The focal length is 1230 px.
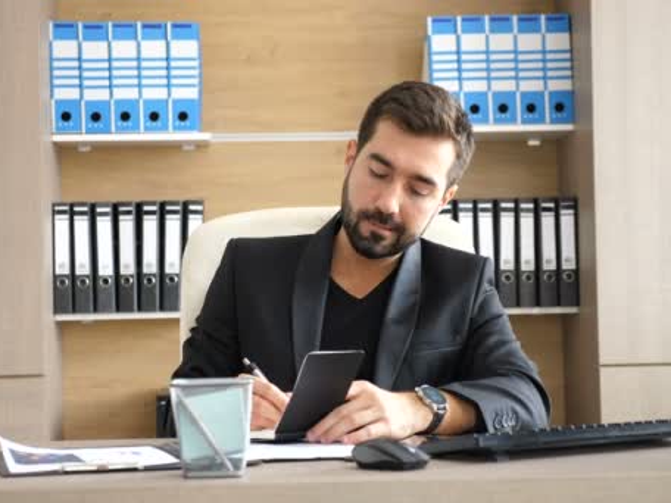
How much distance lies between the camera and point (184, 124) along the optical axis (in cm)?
360

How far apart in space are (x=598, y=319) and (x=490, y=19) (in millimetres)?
932

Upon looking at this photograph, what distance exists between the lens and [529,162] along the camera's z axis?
153 inches

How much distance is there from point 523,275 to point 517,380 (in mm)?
1728

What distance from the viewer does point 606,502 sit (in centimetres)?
116

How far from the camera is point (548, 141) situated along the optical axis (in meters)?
3.89

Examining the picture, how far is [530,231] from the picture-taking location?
3.62m

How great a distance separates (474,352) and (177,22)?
189cm

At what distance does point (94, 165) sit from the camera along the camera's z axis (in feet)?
12.5

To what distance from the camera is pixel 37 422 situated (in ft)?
11.5

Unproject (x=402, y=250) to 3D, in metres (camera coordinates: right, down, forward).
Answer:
(0.12, 0.00, 2.14)

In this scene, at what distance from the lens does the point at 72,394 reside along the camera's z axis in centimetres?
379

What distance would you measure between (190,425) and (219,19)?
9.15 ft

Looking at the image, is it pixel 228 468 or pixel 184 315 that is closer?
pixel 228 468

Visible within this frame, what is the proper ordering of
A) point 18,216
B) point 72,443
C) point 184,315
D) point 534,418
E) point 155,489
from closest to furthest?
point 155,489, point 72,443, point 534,418, point 184,315, point 18,216

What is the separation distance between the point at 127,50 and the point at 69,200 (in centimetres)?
53

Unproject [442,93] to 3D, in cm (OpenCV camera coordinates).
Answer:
(19, -28, 218)

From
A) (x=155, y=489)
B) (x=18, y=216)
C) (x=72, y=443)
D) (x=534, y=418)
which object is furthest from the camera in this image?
(x=18, y=216)

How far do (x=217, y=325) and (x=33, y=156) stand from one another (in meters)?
1.54

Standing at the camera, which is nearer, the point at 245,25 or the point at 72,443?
the point at 72,443

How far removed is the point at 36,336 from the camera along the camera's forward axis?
137 inches

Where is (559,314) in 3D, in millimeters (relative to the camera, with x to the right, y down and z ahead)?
(703, 196, 3856)
